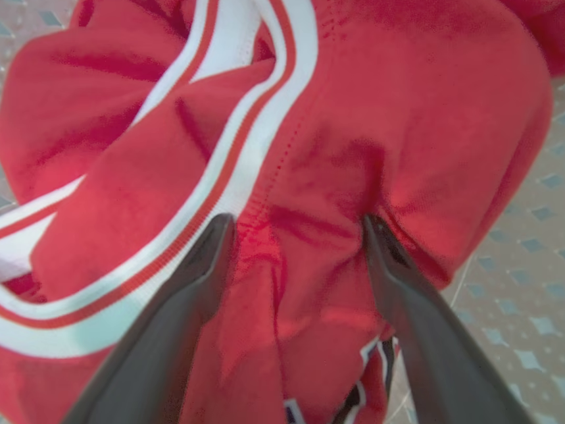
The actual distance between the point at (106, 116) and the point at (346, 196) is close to 8.2 centimetres.
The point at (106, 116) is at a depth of 10.5 centimetres.
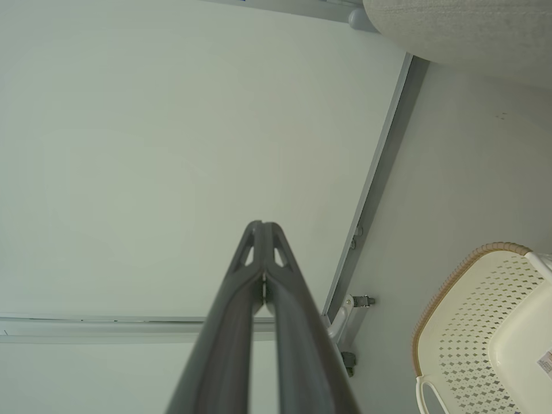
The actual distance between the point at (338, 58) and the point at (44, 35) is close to 65.5 centimetres.
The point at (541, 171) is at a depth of 46.5 centimetres.
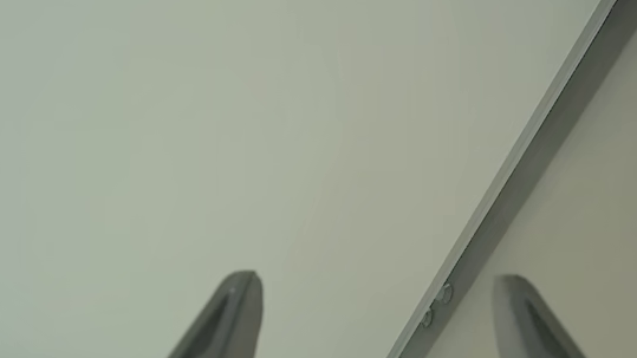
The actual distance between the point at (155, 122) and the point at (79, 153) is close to 10.8 centimetres.
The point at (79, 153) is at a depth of 76.6 centimetres.
